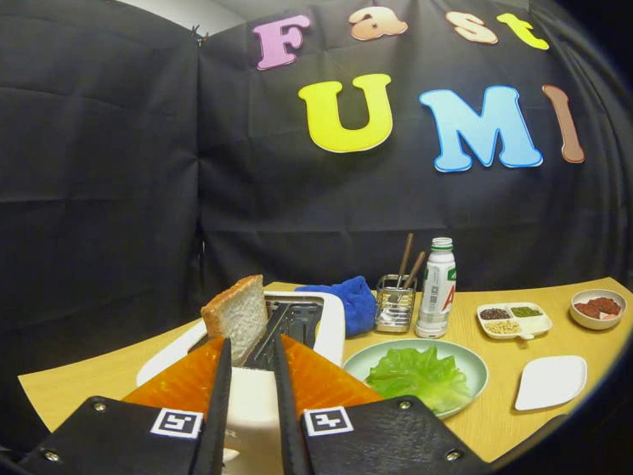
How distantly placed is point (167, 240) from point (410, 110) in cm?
100.0

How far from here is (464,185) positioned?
734 millimetres

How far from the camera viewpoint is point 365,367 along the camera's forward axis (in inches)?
14.07

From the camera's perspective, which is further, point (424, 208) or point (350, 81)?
point (350, 81)

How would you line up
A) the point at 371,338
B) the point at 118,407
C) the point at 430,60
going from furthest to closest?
the point at 430,60, the point at 371,338, the point at 118,407

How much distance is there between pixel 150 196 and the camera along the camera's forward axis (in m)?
0.846

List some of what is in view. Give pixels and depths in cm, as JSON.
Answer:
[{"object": "wooden tabletop", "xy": [95, 380], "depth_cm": 26.2}, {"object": "white toaster", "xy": [329, 321], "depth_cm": 22.1}]

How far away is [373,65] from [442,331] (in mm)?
959

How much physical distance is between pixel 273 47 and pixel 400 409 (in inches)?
52.53

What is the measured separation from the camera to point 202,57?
1.028 metres

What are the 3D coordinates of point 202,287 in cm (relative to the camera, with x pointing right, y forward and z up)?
(-47.8, 110.4, -25.2)

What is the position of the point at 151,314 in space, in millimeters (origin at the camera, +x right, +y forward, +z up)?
(-575, 838, -331)

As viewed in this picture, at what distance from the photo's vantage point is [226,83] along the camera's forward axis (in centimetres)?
99.6

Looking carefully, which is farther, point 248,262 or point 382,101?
point 248,262

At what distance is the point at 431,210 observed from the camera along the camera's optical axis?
0.779m

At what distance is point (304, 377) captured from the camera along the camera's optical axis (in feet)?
0.326

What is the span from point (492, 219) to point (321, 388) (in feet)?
2.683

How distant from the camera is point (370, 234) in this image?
2.796 feet
